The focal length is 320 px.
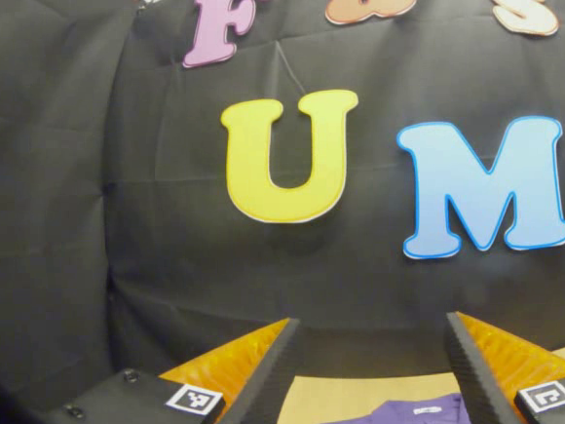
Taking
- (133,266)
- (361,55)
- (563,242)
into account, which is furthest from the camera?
(133,266)

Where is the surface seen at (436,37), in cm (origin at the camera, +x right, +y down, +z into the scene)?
(34.9, -48.4, 57.6)

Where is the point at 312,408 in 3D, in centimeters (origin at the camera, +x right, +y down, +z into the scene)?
(2.4, 50.0, 57.1)

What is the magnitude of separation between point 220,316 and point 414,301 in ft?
1.631

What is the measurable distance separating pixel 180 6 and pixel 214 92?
0.542 m

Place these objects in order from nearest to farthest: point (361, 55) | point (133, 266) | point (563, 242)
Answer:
1. point (563, 242)
2. point (361, 55)
3. point (133, 266)

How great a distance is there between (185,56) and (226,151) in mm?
447

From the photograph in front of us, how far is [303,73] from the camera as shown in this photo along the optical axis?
2.394ft

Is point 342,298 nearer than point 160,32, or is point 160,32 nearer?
point 342,298

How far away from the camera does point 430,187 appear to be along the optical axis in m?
0.595

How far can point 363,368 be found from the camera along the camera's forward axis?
26.64 inches

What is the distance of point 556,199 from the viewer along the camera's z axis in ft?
1.624

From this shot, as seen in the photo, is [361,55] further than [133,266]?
No

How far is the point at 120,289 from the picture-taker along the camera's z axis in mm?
910

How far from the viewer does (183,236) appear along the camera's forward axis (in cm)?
82.0

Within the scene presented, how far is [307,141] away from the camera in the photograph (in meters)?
0.730

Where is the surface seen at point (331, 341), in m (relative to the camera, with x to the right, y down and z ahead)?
(0.098, 0.359, 0.695)

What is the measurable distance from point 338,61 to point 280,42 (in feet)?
0.625

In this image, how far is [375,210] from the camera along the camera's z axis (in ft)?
2.148

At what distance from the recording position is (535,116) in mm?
501

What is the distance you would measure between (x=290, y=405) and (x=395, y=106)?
815 mm

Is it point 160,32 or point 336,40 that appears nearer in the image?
point 336,40

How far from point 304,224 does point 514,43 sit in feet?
2.454
